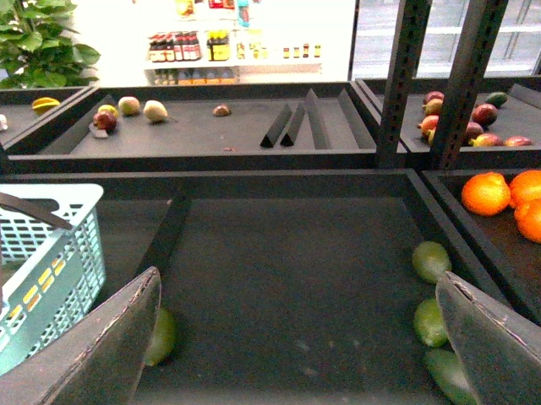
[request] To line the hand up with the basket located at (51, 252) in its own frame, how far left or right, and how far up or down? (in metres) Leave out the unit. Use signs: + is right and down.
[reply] [-0.30, 0.20]
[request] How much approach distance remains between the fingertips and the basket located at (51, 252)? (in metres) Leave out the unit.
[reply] 0.27
